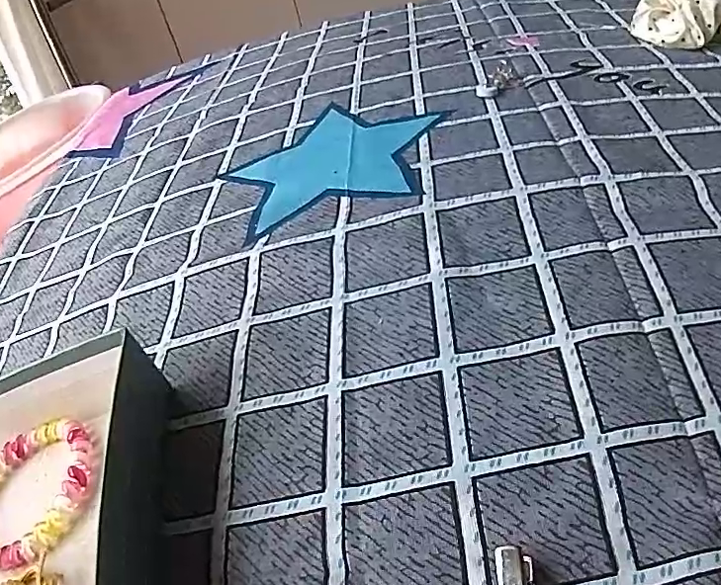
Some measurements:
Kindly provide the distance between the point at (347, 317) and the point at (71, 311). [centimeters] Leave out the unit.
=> 16.5
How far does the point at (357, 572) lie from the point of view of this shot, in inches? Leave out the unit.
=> 6.1
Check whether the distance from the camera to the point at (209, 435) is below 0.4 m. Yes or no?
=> yes
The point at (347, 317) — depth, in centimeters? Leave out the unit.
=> 23.1
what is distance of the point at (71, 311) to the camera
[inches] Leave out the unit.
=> 11.8
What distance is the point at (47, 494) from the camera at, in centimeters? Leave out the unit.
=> 20.7
